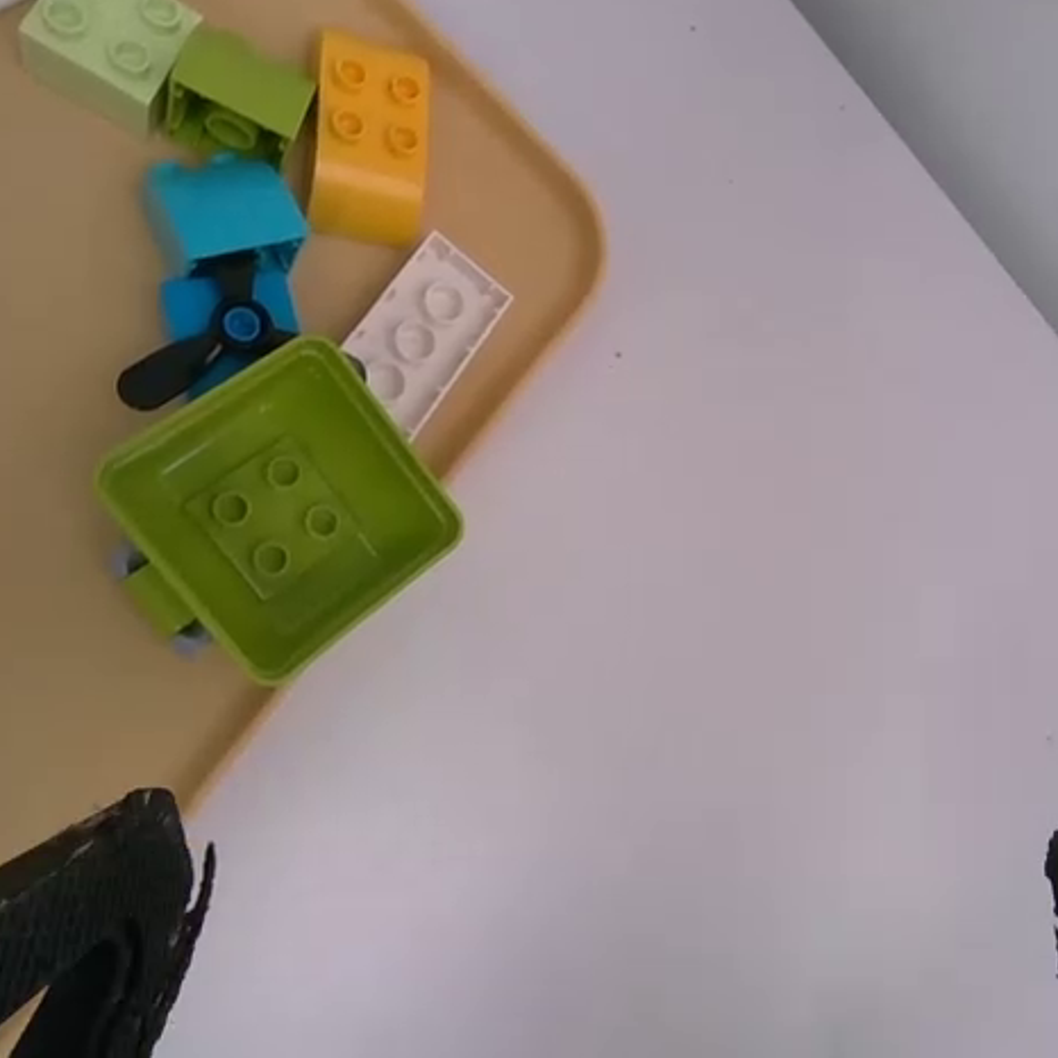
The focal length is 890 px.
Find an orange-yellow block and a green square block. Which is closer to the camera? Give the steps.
Orange-yellow block: pixel (373, 121), depth ≈ 26.0 cm
Green square block: pixel (241, 103), depth ≈ 23.2 cm
Depths: 23.2 < 26.0
Closer to the camera: green square block
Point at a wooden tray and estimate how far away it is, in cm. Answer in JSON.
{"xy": [26, 700], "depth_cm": 22.0}
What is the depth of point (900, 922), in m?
0.35
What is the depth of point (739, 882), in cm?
31.4
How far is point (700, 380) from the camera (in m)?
0.33
